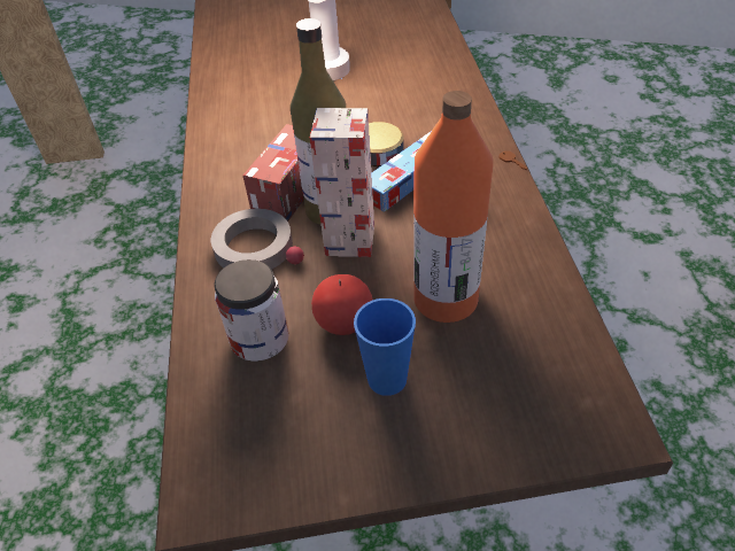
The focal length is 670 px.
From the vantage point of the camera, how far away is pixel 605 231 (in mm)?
2289

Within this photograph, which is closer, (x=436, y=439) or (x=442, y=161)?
(x=442, y=161)

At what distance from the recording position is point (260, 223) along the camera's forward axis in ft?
3.345

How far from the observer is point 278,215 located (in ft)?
3.321

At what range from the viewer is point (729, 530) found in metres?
1.572

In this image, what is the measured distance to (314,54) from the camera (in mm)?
848

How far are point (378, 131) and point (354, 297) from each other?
0.399 m

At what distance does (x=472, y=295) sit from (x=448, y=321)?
0.050m

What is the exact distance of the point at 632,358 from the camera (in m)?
1.924

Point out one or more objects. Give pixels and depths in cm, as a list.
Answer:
- jar (252,309): 78.9 cm
- box (343,180): 87.6 cm

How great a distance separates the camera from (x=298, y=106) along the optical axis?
0.894 m

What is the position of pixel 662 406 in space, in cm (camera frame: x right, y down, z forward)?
(80.6, 36.0, 181.0)

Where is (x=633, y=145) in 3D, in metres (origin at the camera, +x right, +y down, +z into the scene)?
(1.048, -0.514, 2.613)

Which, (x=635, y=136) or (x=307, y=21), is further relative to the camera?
(x=635, y=136)

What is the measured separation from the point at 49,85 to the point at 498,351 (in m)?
2.198

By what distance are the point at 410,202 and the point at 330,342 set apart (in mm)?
294

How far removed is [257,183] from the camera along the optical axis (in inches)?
39.14

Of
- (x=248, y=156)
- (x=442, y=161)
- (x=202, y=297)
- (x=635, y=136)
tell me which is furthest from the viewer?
(x=635, y=136)
